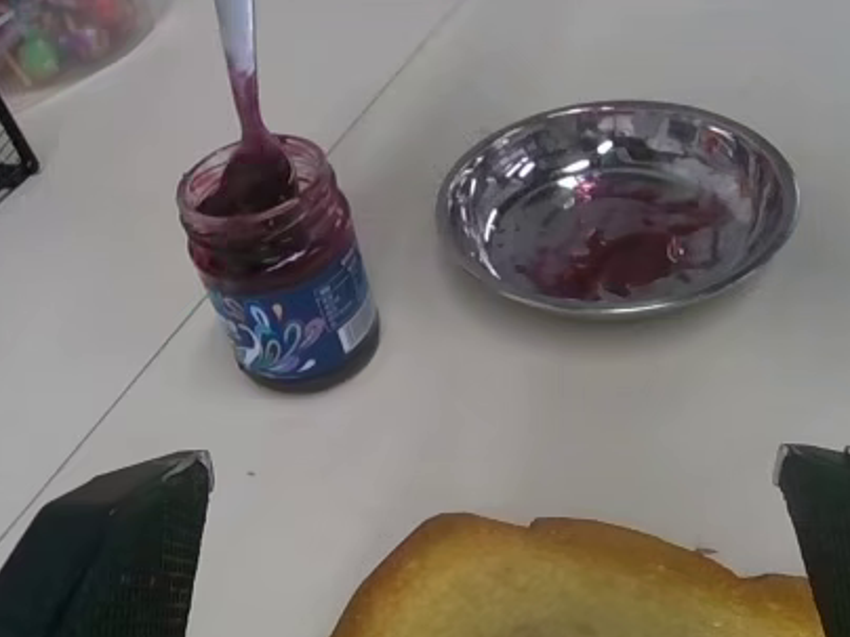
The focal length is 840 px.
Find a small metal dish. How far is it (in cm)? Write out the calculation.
Position in the image: (600, 209)
Endpoints: (438, 210), (796, 210)
Span in the image = 796 - 438 = 358 px
Real span ≈ 13.8 cm
Distance from the camera = focal length · real span / span in the image = 840 · 13.8 / 358 = 32.4 cm
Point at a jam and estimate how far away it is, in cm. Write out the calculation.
Position in the image: (282, 268)
Endpoints: (206, 286), (357, 246)
Span in the image = √((357 - 206)² + (286 - 246)²) = 156 px
Real span ≈ 5.3 cm
Distance from the camera = focal length · real span / span in the image = 840 · 5.3 / 156 = 28.5 cm
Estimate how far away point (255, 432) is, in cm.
30.8
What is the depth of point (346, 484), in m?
0.285
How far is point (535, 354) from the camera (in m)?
0.311
